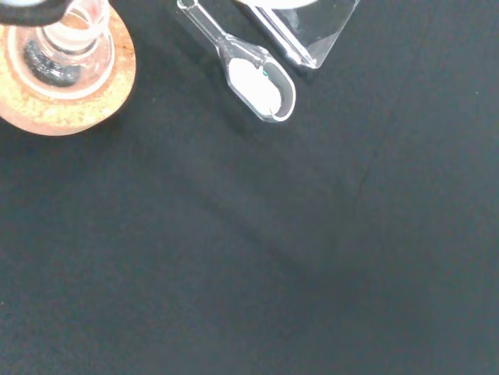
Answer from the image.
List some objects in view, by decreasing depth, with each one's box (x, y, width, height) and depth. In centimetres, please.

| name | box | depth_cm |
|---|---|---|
| clear plastic container | [249, 0, 111, 70] | 37.5 |
| clear glass weighing scoop | [177, 0, 119, 122] | 33.5 |
| round cork ring | [0, 9, 136, 127] | 23.5 |
| round-bottom glass flask | [8, 0, 107, 100] | 23.3 |

